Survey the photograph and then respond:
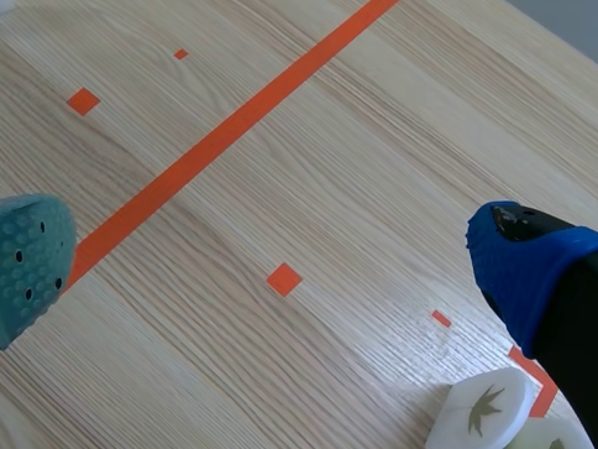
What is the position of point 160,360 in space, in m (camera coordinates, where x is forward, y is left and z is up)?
(0.332, 0.093, -0.091)

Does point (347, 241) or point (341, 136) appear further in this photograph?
point (341, 136)

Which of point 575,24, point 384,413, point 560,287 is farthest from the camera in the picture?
point 575,24

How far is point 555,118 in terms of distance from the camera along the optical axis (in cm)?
45.0

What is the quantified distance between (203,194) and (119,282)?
8.8 cm

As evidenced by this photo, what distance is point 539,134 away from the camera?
0.441 m

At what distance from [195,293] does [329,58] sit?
0.242m

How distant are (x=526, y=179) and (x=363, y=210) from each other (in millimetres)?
157

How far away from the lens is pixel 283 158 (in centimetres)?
39.7

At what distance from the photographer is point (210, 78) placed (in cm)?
41.4

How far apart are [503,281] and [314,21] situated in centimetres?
40.9

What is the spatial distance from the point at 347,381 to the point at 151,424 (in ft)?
0.436

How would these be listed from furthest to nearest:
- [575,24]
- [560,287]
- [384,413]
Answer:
[575,24] > [384,413] > [560,287]

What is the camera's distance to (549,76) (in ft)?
1.535

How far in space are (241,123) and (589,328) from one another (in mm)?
353

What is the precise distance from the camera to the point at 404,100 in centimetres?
43.3

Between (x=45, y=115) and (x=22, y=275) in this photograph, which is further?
(x=45, y=115)

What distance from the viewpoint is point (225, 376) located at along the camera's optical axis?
33.4 cm

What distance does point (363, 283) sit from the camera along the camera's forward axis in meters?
0.369

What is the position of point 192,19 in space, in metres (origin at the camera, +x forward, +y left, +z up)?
(0.433, 0.097, 0.187)

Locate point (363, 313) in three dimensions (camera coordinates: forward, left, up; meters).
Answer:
(0.361, -0.048, -0.066)

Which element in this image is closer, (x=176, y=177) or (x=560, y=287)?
(x=560, y=287)

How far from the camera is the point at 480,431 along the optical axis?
0.282 meters
